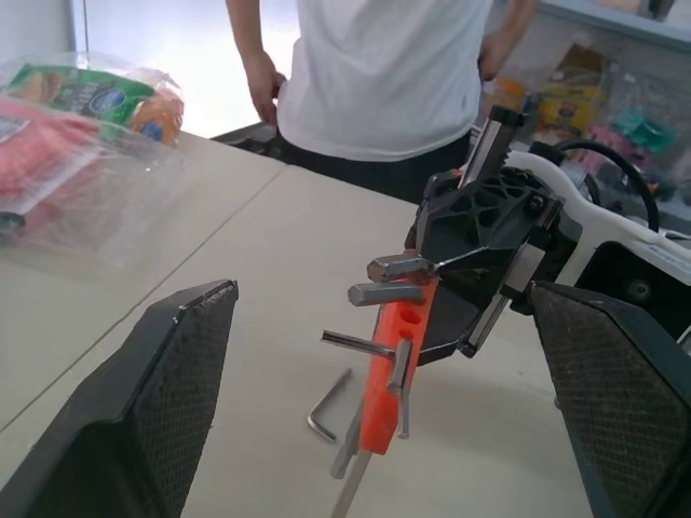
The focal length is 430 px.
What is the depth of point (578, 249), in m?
0.168
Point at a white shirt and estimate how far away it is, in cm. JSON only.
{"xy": [382, 89], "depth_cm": 70.9}
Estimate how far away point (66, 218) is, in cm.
38.7
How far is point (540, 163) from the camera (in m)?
0.172
